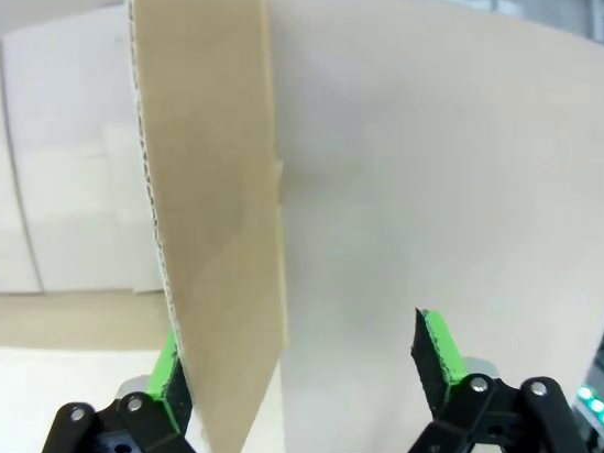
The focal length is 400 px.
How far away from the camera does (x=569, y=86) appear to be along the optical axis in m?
0.325

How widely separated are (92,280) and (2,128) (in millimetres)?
163

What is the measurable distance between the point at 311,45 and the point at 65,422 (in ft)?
0.969

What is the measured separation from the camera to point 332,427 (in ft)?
1.390

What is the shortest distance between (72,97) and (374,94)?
0.810 feet

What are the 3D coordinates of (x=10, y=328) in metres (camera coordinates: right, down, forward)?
(-0.240, 0.083, 0.262)

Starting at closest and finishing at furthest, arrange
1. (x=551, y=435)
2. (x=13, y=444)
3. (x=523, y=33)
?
1. (x=551, y=435)
2. (x=13, y=444)
3. (x=523, y=33)

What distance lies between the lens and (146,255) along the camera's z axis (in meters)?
0.319

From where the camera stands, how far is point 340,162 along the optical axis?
1.072 ft

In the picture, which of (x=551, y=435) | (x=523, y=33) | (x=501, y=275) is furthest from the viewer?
(x=501, y=275)

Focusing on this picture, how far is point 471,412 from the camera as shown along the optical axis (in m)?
0.084

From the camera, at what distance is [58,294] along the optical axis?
1.063 feet

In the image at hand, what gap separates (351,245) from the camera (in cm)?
35.2

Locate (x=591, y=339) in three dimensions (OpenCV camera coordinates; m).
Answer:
(0.398, 0.152, 0.435)

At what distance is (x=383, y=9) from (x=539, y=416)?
1.011 ft

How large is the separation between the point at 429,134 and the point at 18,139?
0.357 meters

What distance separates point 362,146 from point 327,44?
0.290 feet

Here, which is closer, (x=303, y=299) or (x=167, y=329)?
(x=167, y=329)

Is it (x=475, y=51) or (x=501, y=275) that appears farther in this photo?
(x=501, y=275)

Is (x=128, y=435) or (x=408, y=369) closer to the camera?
(x=128, y=435)

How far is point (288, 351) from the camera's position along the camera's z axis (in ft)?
1.247

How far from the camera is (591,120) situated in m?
0.338

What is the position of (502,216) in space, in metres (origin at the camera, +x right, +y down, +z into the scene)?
(0.196, -0.011, 0.359)
